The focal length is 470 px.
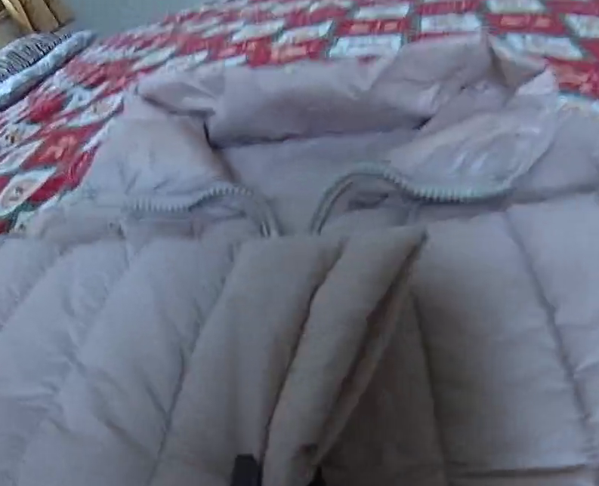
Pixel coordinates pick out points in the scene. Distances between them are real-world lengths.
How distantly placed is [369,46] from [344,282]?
426 millimetres

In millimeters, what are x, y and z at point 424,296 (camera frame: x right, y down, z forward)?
(43, 17, 155)

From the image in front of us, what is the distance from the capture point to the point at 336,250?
0.142 meters

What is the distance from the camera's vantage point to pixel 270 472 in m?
0.093

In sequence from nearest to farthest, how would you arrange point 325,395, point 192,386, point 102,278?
point 325,395 < point 192,386 < point 102,278

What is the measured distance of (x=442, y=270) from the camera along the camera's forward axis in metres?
0.161

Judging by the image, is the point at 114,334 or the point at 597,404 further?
the point at 114,334

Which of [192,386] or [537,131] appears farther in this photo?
[537,131]

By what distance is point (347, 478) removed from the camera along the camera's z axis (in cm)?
11.3

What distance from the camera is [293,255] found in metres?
0.147

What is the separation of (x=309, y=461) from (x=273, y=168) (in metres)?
0.215

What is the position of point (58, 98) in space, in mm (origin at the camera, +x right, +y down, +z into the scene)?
(-462, -313, 805)

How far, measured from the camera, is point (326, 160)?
0.275 meters

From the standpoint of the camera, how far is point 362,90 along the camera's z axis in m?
0.246

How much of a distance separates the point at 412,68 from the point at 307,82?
5.9cm

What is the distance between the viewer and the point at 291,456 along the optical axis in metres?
0.094

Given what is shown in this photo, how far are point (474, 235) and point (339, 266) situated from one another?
6.6 cm

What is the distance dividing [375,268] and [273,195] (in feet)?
0.481

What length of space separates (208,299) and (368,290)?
63 mm

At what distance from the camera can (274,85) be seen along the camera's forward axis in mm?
257

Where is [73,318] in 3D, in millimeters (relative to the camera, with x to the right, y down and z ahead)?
(-88, 26, 163)

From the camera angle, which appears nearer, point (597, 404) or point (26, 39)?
point (597, 404)

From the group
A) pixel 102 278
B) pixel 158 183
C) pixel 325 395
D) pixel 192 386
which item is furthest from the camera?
pixel 158 183
